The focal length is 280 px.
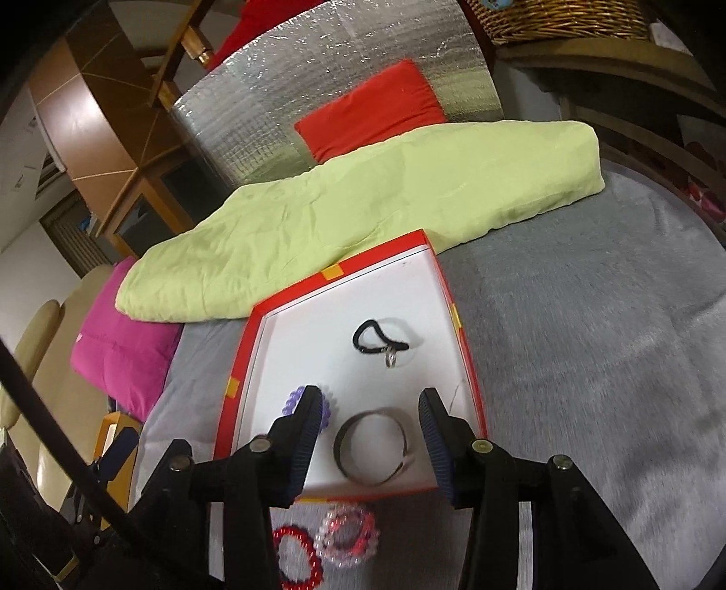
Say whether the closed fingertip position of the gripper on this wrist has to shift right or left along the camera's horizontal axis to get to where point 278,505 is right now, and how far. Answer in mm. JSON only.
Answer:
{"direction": "left", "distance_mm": 27}

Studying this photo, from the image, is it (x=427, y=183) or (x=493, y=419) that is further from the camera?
(x=427, y=183)

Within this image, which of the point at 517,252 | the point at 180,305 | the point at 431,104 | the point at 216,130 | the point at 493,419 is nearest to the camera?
the point at 493,419

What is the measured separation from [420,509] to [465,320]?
16.9 cm

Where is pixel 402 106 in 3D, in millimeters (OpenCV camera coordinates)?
(91, -570, 582)

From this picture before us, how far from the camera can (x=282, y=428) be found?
0.300 ft

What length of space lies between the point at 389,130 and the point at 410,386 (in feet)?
2.23

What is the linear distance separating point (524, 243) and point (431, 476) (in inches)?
10.32

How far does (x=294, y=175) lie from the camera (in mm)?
853

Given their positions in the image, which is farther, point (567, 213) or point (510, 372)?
point (567, 213)

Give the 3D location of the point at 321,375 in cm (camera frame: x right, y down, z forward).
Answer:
(-4.8, 5.7, 27.8)

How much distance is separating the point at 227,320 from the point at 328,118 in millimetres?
632

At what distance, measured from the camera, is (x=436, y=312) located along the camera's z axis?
0.26 m

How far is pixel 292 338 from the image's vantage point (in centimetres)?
34.0

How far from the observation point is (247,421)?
0.936 ft

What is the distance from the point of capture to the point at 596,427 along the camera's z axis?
0.446ft

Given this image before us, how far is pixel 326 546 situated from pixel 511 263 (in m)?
0.32

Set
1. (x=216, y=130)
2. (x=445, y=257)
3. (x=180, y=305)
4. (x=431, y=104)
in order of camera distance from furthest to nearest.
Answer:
(x=216, y=130)
(x=431, y=104)
(x=180, y=305)
(x=445, y=257)

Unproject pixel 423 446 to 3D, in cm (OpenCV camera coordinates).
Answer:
(4.1, 9.5, 19.0)

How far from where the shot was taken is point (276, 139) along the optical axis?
0.74 meters

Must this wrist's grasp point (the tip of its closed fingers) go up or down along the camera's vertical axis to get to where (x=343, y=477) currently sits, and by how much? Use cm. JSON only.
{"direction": "down", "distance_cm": 9.1}

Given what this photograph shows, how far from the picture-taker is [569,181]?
247 mm

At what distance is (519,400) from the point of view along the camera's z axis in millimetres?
180

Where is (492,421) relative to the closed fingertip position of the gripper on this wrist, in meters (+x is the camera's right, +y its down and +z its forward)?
(0.090, 0.038, 0.052)

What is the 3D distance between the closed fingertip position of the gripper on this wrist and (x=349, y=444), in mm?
111

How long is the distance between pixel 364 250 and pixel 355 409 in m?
0.20

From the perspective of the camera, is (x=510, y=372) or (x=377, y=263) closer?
(x=510, y=372)
